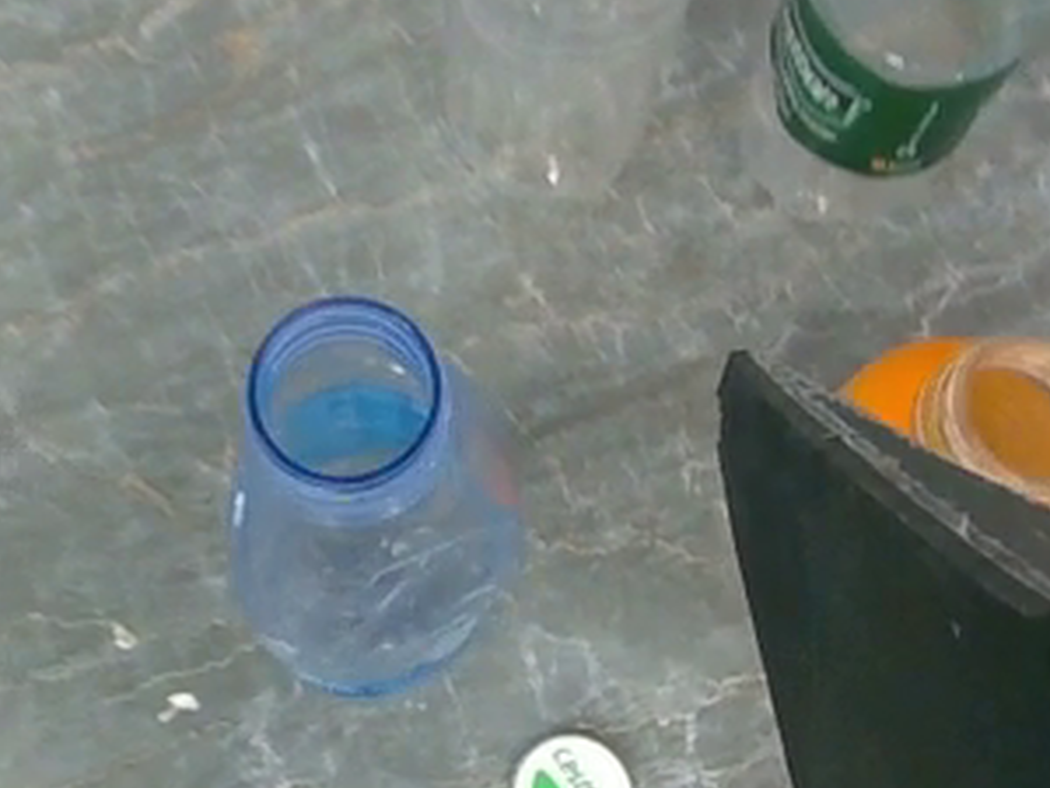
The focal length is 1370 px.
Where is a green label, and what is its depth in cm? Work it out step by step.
Pixel: (873, 124)
Edge pixels: (771, 40), (961, 138)
Apparent size = √((961 - 771)² + (138 - 40)²) = 214 px
Actual size ≈ 5.7 cm
Depth = focal length · actual size / apparent size = 1370 · 5.7 / 214 = 36.5 cm
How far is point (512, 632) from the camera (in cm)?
39.2
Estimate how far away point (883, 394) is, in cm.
33.4
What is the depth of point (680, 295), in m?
0.432
